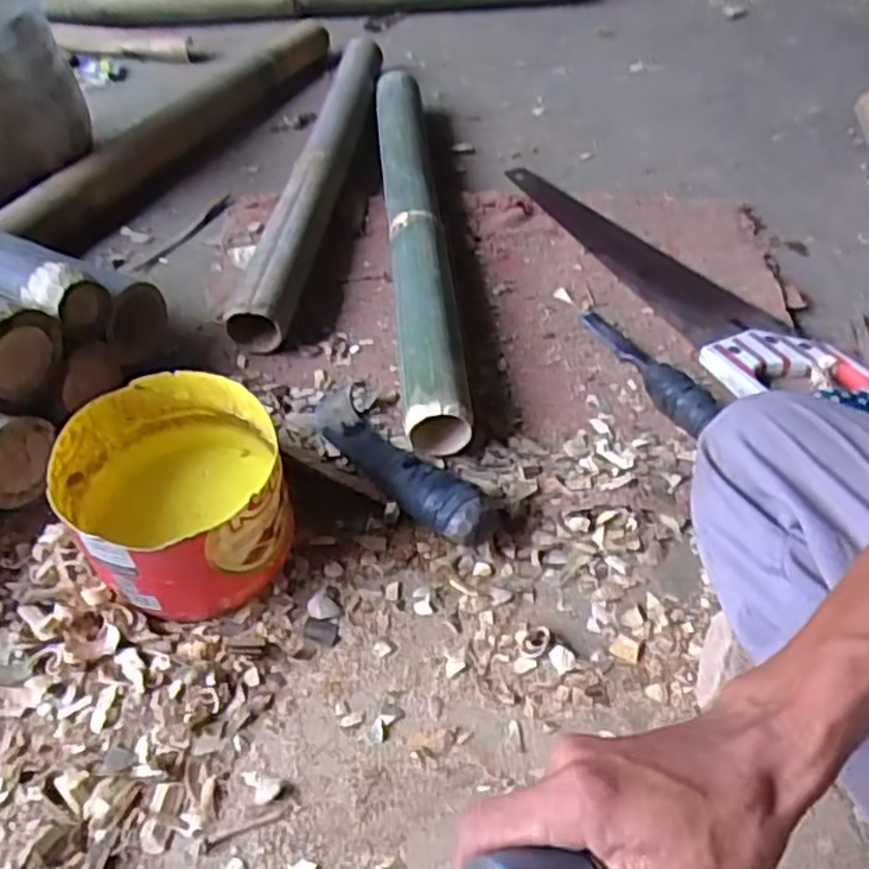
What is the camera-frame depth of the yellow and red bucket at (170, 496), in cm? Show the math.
Edges: (175, 371), (175, 621)
True size parallel to the image plane ≈ 18.0 cm
Apparent size = 621 - 371 = 250 px
Focal length ≈ 780 px
Distance from the camera = focal length * true size / apparent size = 780 * 18.0 / 250 = 56.2 cm
